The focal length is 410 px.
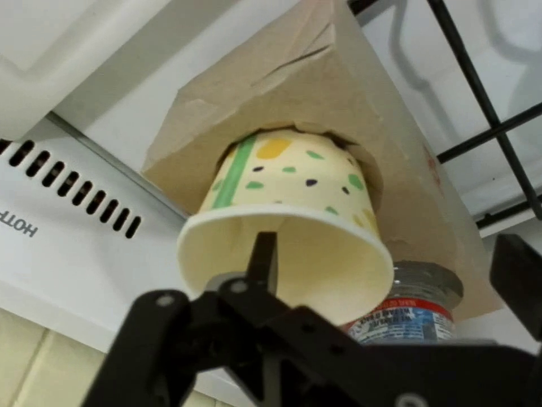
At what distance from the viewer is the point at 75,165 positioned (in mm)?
301

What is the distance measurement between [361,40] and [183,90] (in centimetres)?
10.4

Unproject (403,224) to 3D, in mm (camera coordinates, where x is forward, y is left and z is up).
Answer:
(212, -70, -11)

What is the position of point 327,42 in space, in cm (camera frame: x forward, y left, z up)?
(15.8, -2.2, 6.2)

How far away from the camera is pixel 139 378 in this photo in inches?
3.33

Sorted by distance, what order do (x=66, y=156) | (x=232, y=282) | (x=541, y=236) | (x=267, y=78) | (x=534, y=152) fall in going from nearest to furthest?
(x=232, y=282) < (x=267, y=78) < (x=66, y=156) < (x=534, y=152) < (x=541, y=236)

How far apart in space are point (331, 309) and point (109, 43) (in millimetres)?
174

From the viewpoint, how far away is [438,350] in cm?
9.0

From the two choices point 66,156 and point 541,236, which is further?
point 541,236

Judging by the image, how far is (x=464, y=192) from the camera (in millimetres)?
358

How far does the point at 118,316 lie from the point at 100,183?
0.315 feet

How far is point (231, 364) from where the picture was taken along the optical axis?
0.386 feet

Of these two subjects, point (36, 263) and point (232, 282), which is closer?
point (232, 282)

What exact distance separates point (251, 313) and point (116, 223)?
238 millimetres

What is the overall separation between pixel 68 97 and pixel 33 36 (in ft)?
0.229

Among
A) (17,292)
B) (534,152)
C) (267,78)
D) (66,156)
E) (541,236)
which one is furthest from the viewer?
(541,236)

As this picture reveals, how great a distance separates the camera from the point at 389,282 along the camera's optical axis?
166 millimetres

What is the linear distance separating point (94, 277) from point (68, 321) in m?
0.032

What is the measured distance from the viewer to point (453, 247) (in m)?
0.225

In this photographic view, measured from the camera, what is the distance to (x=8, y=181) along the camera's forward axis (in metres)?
0.272

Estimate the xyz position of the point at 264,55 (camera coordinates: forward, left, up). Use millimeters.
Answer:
(196, 3, 70)

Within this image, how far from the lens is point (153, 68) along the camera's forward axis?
0.269 metres
